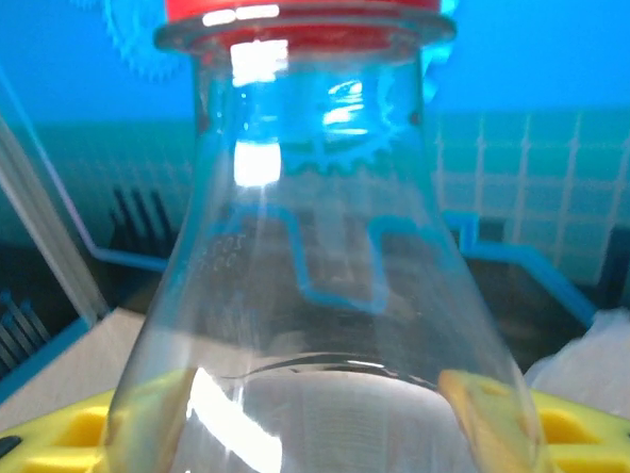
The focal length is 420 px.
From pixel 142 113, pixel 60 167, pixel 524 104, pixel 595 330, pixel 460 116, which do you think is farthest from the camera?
pixel 60 167

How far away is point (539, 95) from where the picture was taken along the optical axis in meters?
0.342

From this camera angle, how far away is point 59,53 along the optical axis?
1.882ft

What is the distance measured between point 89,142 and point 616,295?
716 millimetres

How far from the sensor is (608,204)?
359 mm

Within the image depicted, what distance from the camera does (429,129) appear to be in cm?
39.8

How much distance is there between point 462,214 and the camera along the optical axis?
0.427 metres

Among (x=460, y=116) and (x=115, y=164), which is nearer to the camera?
(x=460, y=116)

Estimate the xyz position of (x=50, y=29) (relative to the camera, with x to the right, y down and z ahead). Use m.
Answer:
(-0.357, -0.279, 0.556)

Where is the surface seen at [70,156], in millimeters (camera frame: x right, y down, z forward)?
(-404, -133, 684)

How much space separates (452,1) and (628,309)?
1.083ft

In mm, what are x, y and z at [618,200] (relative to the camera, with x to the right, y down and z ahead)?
(261, -31, 354)

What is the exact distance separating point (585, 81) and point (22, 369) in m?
0.967

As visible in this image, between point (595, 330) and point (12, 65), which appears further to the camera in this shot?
point (12, 65)

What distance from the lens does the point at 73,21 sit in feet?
1.740

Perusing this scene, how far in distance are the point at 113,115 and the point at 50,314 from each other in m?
0.485

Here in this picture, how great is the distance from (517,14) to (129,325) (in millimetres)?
815

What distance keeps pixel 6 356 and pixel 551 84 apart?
3.125ft

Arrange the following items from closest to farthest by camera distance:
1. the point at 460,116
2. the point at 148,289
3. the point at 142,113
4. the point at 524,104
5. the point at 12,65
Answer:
the point at 524,104
the point at 460,116
the point at 142,113
the point at 12,65
the point at 148,289

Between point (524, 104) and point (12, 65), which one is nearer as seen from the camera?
point (524, 104)

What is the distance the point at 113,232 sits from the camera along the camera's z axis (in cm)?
74.2

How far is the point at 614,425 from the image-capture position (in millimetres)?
64

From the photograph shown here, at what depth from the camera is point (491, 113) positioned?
1.199ft
